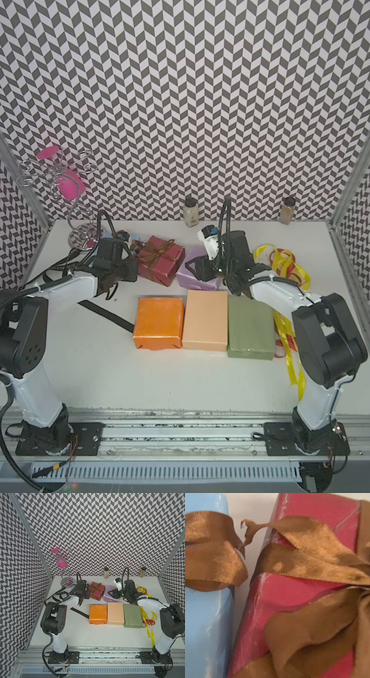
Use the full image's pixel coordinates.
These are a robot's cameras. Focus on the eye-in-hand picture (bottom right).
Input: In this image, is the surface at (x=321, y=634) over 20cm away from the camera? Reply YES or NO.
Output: NO
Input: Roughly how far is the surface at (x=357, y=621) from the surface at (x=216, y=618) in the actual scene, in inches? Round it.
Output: Somewhere around 3in.
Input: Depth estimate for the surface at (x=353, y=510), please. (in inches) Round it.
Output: I'd say 6in.
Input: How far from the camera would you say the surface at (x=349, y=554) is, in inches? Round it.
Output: Maybe 5in.
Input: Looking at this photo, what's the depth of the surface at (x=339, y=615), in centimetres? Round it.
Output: It's roughly 11cm from the lens.
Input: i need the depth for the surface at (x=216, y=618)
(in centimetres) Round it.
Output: 10cm.
